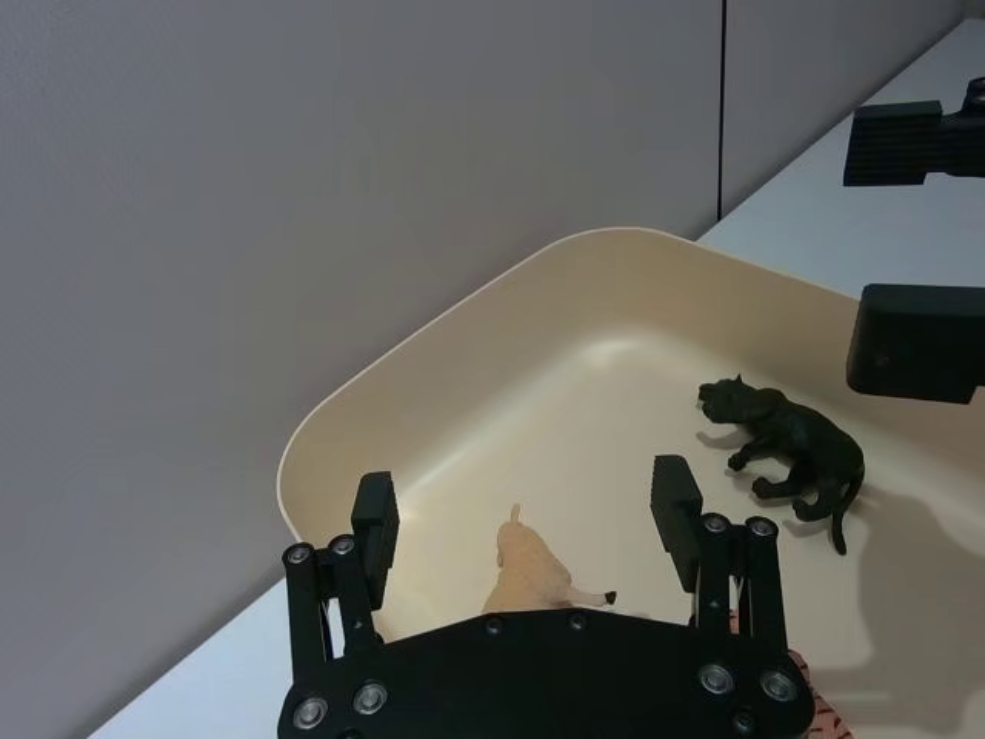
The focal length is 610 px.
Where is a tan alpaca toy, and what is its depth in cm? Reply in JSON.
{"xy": [534, 581], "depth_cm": 28.6}
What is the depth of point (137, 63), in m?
0.188
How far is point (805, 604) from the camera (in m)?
0.263
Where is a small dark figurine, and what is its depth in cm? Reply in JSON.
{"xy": [788, 430], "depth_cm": 29.5}
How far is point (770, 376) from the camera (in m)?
0.335
